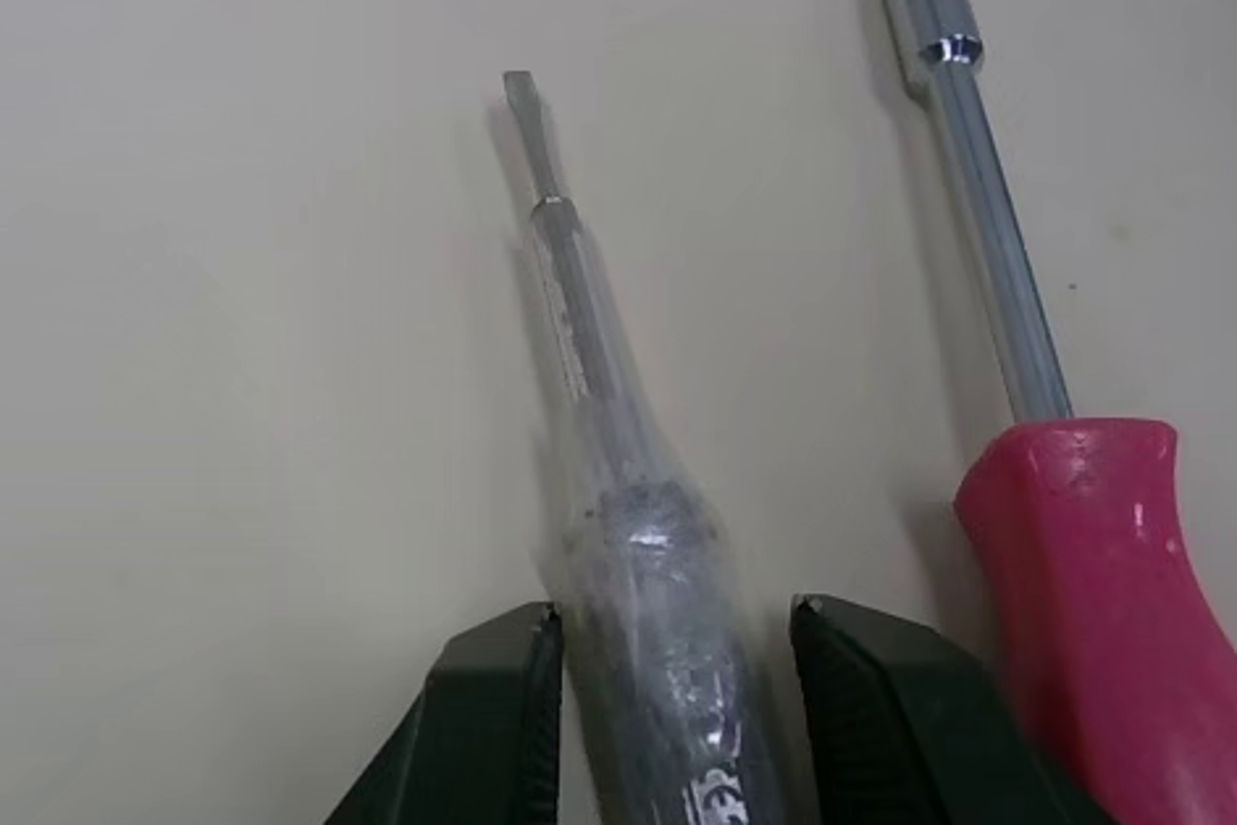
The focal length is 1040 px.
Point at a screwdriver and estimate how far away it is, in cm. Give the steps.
Position in the image: (1125, 676)
Opposite edges: (994, 590), (1181, 528)
Size in the image = √((1181 − 994)² + (590 − 528)²) = 197 px
Actual size ≈ 1.9 cm
Depth = focal length × actual size / size in the image = 1040 × 1.9 / 197 = 10.0 cm
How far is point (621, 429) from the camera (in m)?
0.11
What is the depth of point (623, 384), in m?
0.12
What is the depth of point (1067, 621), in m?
0.10
